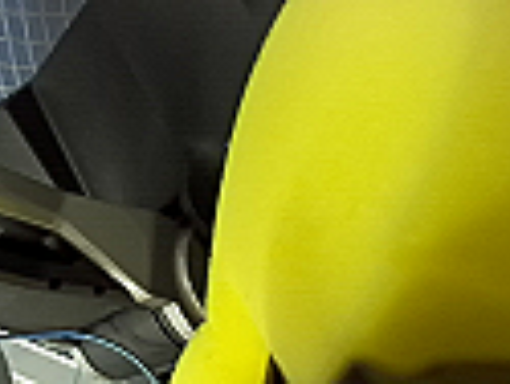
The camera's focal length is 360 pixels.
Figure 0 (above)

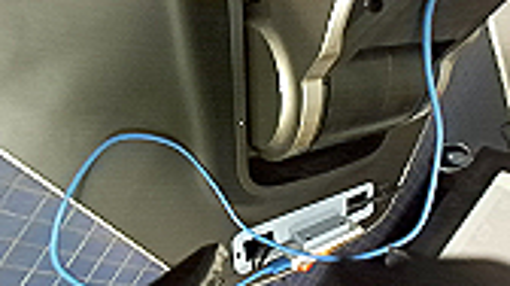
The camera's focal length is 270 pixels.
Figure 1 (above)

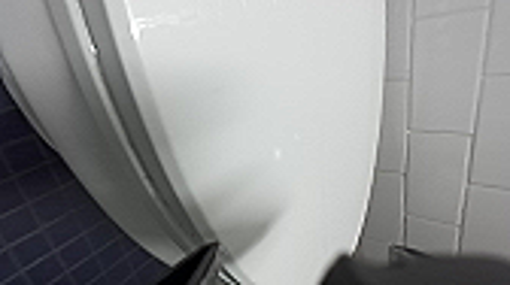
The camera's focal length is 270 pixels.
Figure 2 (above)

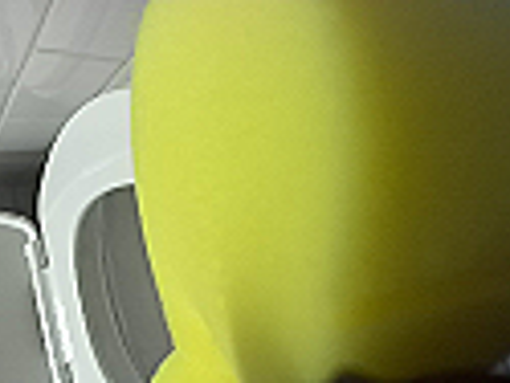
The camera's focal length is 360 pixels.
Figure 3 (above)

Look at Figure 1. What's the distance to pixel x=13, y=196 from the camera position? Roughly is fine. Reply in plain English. About 464mm.
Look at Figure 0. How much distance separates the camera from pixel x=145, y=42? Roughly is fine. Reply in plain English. About 333mm from the camera.
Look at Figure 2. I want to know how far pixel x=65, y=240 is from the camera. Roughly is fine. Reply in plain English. Roughly 495mm.
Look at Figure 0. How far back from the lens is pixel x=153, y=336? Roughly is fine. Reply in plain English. Roughly 298mm.
